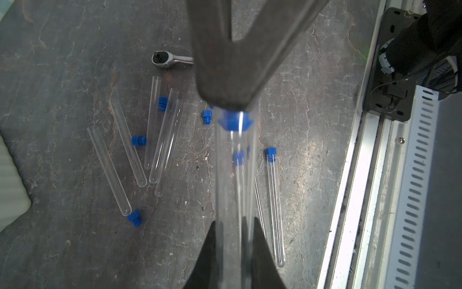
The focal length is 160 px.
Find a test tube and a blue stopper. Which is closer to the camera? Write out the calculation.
Test tube: at (121, 122), depth ~ 27.8 cm
Blue stopper: at (133, 217), depth ~ 24.1 cm
Comparison: 24.1 < 27.8
Answer: blue stopper
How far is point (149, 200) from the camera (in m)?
0.26
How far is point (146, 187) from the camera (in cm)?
25.8
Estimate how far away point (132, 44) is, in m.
0.31
